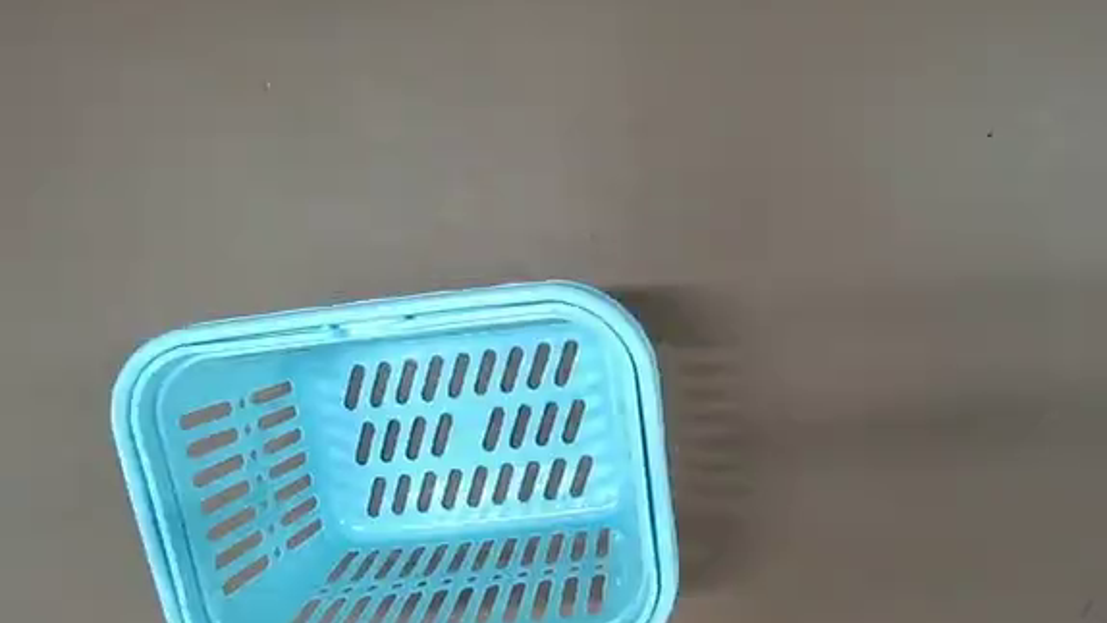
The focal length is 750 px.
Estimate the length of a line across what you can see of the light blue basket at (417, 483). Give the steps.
Real size ≈ 32.2 cm
Edges: (138, 519), (666, 465)
Size in pixels = √((666 − 138)² + (519 − 465)²) = 531 px
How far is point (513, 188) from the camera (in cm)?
57.0
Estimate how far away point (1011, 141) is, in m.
0.545
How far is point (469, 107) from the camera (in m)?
0.558
